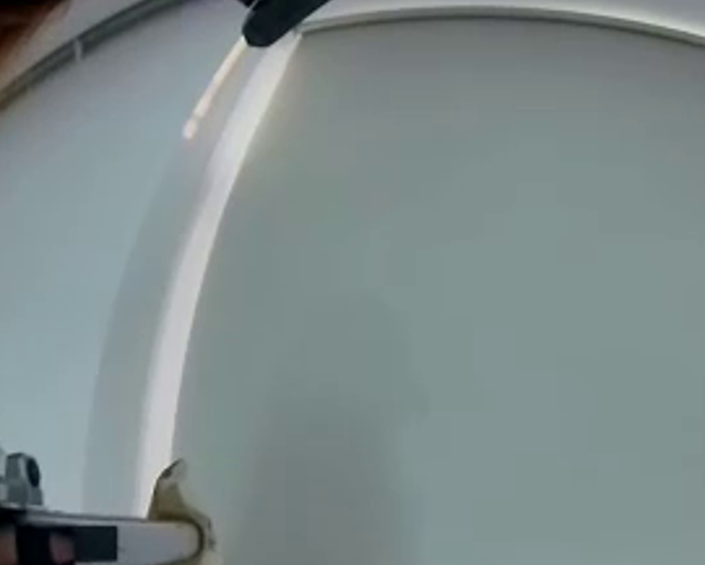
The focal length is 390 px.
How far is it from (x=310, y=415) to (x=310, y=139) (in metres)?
0.735

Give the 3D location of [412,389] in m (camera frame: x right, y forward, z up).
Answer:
(0.099, 0.687, -0.186)

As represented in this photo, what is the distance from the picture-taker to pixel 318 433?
700 millimetres

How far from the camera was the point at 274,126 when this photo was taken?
1.213 meters

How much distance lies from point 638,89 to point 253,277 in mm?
1170

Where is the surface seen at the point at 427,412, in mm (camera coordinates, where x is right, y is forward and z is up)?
(122, 656, -222)

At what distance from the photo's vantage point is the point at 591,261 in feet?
2.367

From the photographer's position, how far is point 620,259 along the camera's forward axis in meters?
0.707

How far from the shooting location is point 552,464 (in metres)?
0.539

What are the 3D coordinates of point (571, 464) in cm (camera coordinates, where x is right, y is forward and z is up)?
(34.9, 52.8, -29.2)

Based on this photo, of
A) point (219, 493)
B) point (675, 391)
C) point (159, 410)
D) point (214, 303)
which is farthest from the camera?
point (214, 303)

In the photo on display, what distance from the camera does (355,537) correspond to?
0.583 m

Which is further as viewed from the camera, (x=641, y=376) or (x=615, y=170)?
(x=615, y=170)

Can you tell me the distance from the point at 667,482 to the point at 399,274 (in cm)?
65.5

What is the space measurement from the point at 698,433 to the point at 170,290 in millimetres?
1115

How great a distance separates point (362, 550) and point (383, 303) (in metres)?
0.459

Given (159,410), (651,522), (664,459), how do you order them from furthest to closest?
(159,410)
(664,459)
(651,522)

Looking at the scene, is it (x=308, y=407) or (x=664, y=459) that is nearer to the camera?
(x=664, y=459)

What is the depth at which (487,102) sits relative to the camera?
1053 mm

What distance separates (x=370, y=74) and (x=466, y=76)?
11.14 inches

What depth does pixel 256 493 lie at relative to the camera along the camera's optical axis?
68.2cm

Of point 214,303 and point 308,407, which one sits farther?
point 214,303

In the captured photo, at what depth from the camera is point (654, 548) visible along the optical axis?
40.3 centimetres
